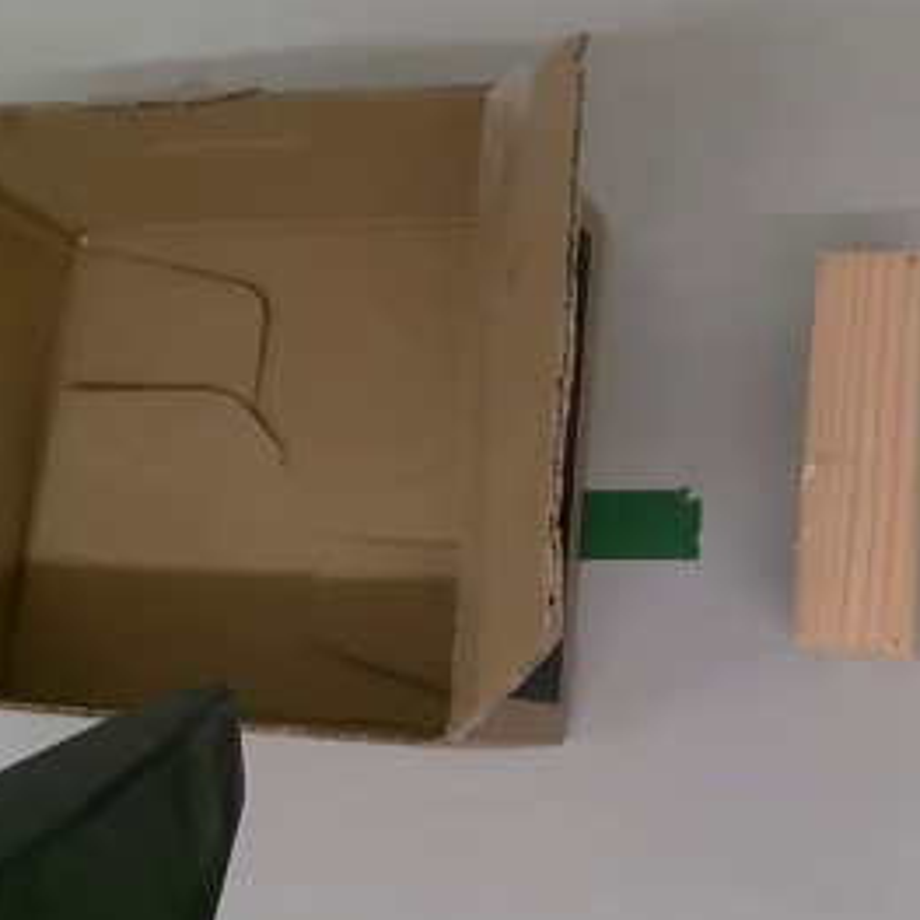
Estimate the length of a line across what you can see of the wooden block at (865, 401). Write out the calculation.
True span ≈ 12.4 cm
Edges: (855, 651), (872, 252)
Apparent span = √((872 - 855)² + (651 - 252)²) = 399 px
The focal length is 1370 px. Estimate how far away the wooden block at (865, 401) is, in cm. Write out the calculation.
Depth = focal length · true span / apparent span = 1370 · 12.4 / 399 = 42.6 cm
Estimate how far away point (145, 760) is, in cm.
8.9
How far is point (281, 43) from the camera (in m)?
0.57
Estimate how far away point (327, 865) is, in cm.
50.5
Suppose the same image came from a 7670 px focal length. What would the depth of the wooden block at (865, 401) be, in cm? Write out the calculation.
Depth = focal length · true span / apparent span = 7670 · 12.4 / 399 = 238.4 cm
